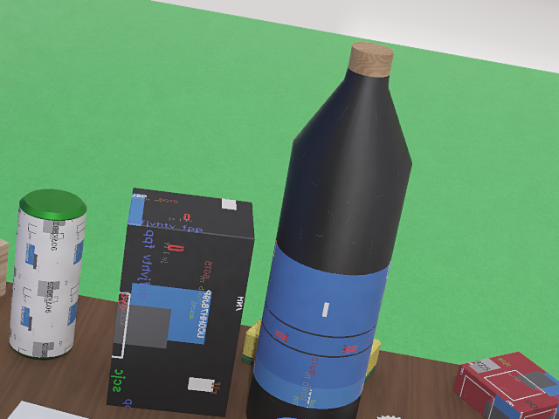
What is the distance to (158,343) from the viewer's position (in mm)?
883

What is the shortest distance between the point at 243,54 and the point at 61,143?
135.6 centimetres

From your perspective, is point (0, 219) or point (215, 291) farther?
point (0, 219)

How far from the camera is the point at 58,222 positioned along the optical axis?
89.4 centimetres

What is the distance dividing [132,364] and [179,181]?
2519 mm

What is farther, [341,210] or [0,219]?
[0,219]

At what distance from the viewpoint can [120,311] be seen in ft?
2.85

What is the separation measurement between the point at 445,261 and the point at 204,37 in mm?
2024

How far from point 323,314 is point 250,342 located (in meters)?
0.16

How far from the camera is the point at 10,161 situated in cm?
332.5

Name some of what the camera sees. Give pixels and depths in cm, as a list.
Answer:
- can [46, 273]: 91.1 cm
- bottle [333, 249]: 82.0 cm

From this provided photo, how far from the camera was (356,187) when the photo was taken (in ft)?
2.63

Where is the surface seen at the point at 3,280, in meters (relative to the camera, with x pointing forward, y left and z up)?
(1.024, 0.245, -0.063)

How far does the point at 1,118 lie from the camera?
362.6cm

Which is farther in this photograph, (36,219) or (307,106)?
(307,106)

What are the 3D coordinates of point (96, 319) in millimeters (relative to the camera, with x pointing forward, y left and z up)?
(1022, 162, -97)

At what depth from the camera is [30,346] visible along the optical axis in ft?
3.08

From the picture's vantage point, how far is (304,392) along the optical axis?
34.18 inches
